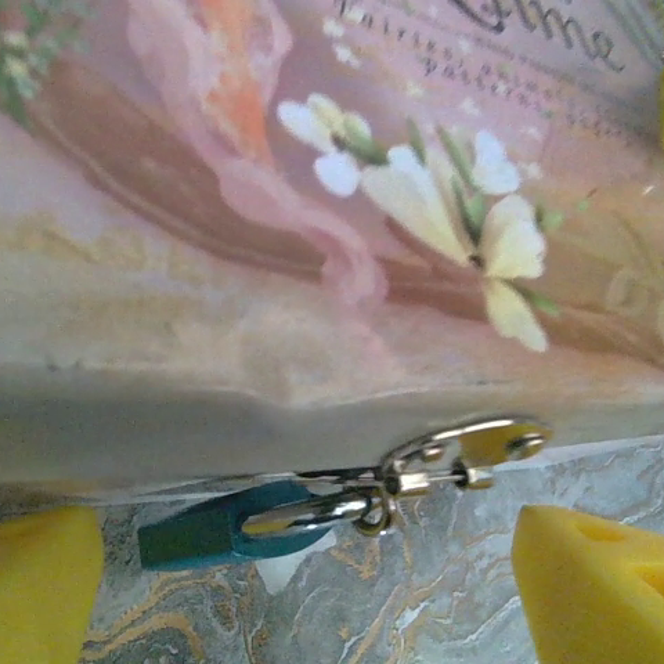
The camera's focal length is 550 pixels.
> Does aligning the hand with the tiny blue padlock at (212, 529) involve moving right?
no
